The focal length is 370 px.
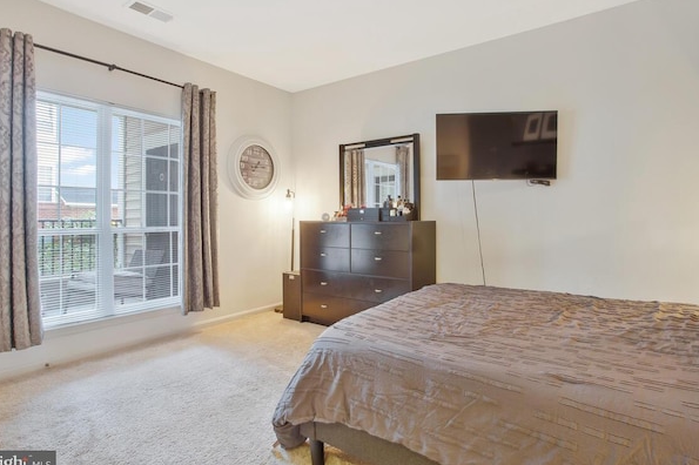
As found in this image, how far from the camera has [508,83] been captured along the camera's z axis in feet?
10.8

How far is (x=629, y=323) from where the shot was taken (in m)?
1.88

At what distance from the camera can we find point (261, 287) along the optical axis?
453 cm

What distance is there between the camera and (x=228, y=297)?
4.15 meters

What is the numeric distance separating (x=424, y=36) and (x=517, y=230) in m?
1.94

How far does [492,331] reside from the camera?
1.73 meters

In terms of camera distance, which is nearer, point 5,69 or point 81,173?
point 5,69

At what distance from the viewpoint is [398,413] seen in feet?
4.57

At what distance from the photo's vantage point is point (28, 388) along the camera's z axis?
2.52 metres

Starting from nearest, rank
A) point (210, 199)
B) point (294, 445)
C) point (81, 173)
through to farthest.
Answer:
point (294, 445), point (81, 173), point (210, 199)

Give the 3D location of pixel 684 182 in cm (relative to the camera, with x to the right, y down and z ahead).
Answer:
(241, -36, 263)

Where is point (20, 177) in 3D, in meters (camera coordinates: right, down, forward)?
(-2.32, -0.39, 2.60)

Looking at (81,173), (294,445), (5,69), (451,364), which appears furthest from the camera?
(81,173)

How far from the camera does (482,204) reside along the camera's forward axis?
137 inches

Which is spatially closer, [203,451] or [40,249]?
[203,451]

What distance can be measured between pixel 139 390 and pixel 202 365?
49 centimetres

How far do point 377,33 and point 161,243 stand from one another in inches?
113

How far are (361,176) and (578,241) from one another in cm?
222

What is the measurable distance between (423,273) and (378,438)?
2.17 m

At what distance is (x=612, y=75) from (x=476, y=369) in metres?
2.79

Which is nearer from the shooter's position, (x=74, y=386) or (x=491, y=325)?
(x=491, y=325)

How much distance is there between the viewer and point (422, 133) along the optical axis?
3.78 metres

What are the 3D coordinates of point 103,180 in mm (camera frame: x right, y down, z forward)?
(-2152, -461, 3229)
